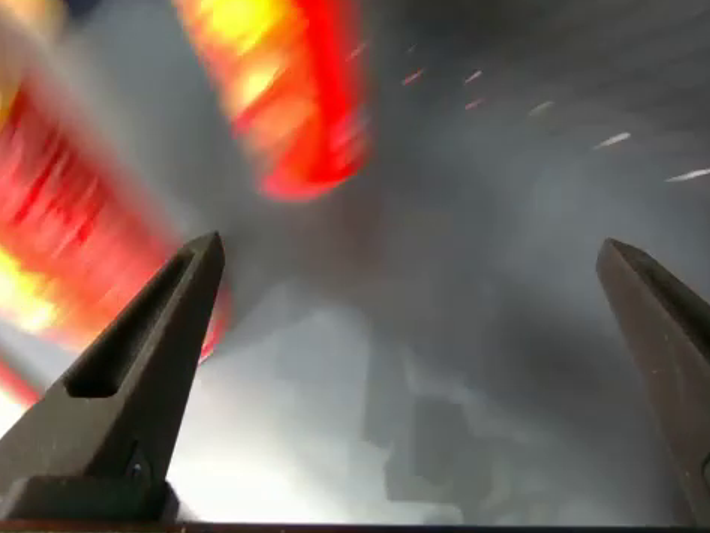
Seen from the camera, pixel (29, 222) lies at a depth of 0.158 metres.
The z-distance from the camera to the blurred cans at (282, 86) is 0.271 metres.
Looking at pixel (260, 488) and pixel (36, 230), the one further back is pixel (260, 488).
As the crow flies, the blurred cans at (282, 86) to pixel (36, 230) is 0.154 metres.
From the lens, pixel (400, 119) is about 0.371 metres away.
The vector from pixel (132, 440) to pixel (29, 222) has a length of 0.113 metres.
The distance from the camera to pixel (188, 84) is 0.421 metres.
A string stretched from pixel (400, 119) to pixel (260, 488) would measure 0.269 metres.
